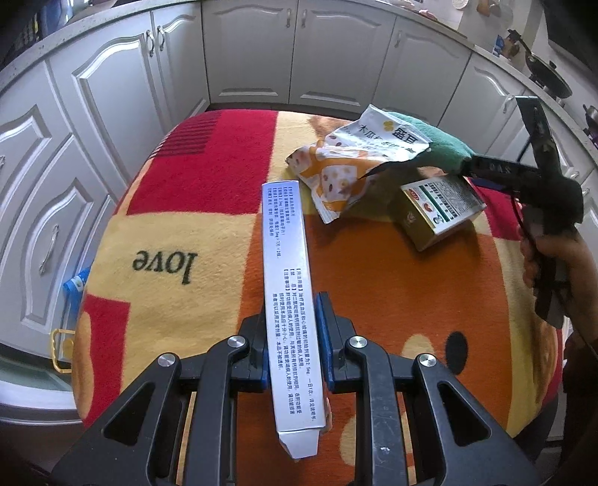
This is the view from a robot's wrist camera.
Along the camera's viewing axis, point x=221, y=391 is 5.4 cm out.
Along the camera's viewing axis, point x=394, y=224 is 18.4 cm out.
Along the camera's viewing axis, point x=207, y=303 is 14.3 cm out.
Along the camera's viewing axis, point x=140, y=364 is 11.5 cm out.
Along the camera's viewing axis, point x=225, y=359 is 6.8 cm out.
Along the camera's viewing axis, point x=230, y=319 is 14.0 cm out.
